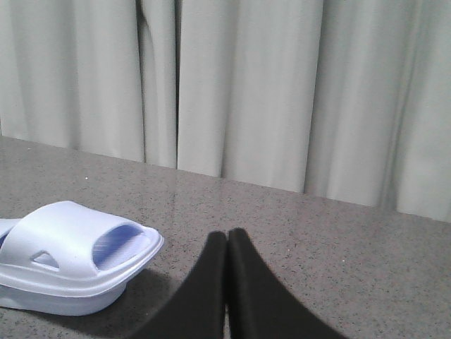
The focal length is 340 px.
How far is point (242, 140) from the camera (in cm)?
69.0
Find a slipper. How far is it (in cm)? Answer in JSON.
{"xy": [71, 256], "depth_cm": 29.0}
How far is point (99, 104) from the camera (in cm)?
74.5
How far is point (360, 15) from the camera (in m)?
0.568
